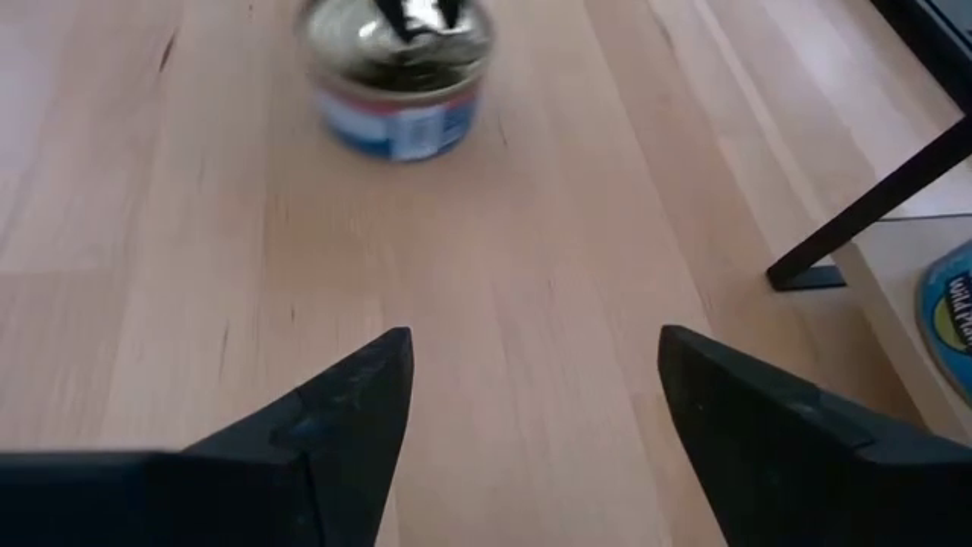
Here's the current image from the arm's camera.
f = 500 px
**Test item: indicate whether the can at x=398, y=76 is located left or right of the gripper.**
left

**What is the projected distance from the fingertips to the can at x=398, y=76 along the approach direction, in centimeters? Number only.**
12.2

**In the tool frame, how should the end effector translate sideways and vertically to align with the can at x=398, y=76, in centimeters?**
4.6 left and 6.0 up

